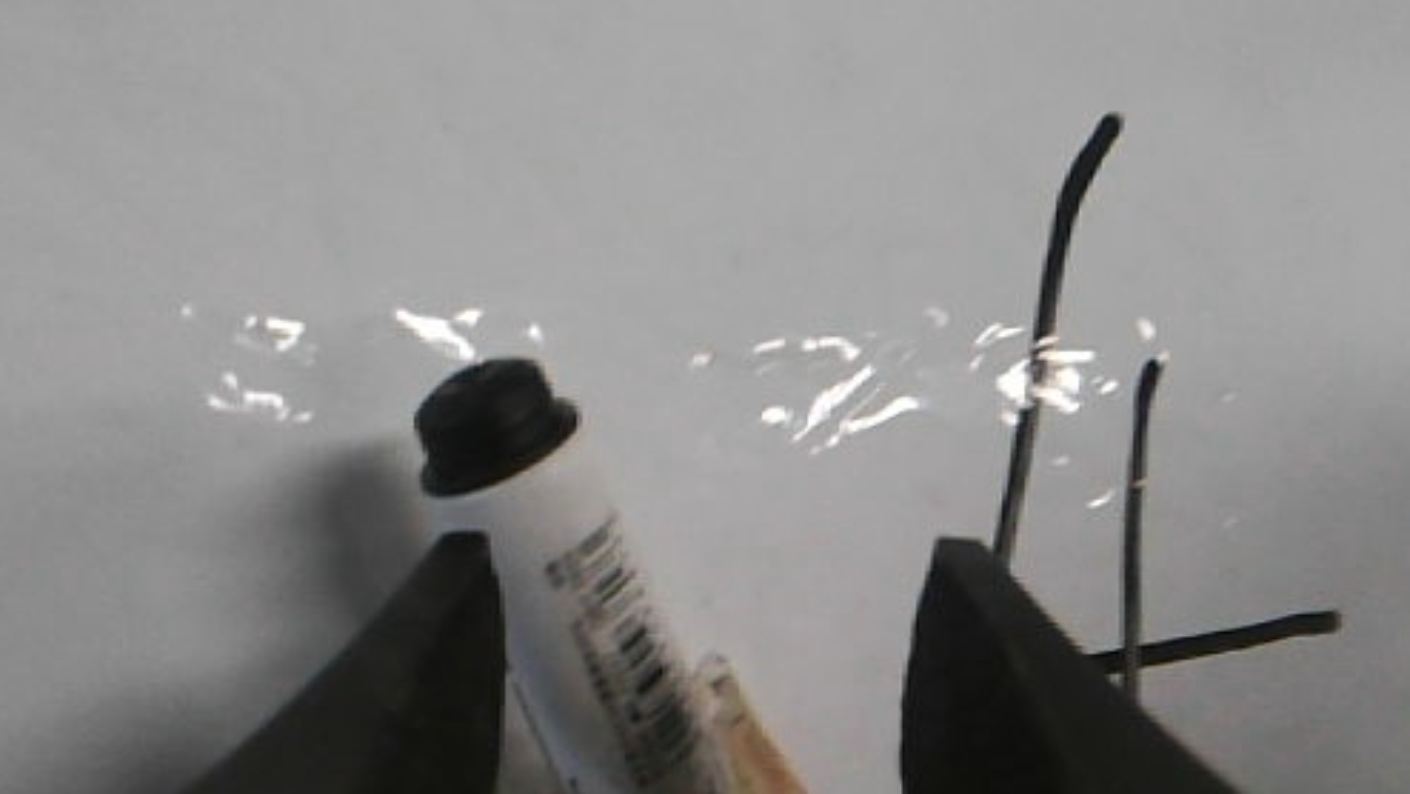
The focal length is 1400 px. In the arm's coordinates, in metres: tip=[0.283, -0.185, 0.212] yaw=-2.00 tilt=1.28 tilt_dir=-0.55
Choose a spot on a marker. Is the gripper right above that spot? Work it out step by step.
Marker: pixel (560, 555)
Where the gripper would land: (610, 779)
Error right in the image ~ -0.011 m
Error up in the image ~ 0.012 m
Image right, in the arm's axes = (cos(yaw), sin(yaw)) = (cos(-2.00), sin(-2.00)) = (-0.416, -0.909)
Image up, in the arm's axes = (-sin(yaw), cos(yaw)) = (0.909, -0.416)
Move = error right * image right + error up * image up = -0.011 * (-0.416, -0.909) + 0.012 * (0.909, -0.416) = (0.015, 0.005) m
New position = tip + move = (0.283, -0.185) + (0.015, 0.005) = (0.298, -0.180) m
Distance to move = sqrt(0.015**2 + 0.005**2) = 0.016 m
Lined up (within 0.02 m)? 0.016 < 0.02, so yes
